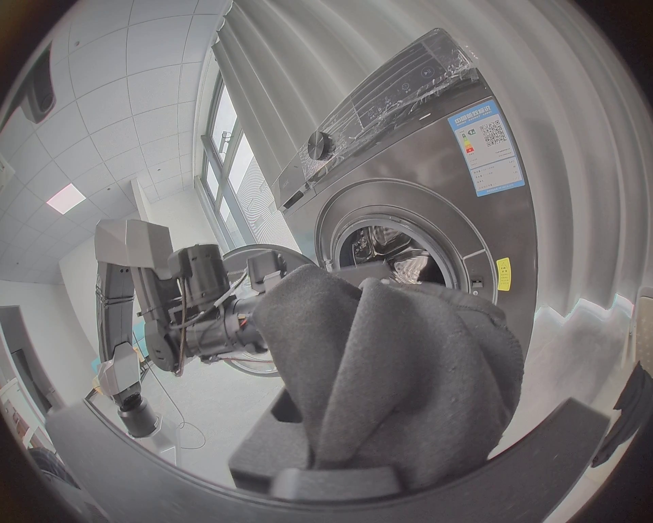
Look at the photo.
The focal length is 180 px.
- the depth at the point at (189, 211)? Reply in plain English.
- Roughly 311 cm from the viewpoint.
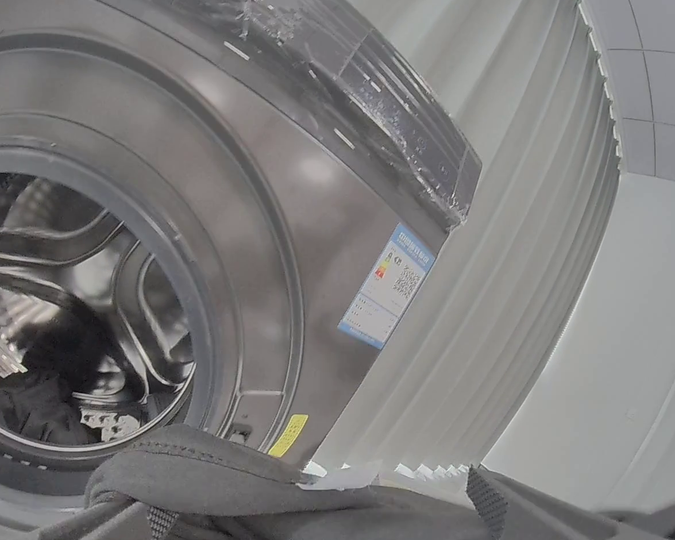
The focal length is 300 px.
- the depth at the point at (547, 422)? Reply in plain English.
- Roughly 178 cm from the viewpoint.
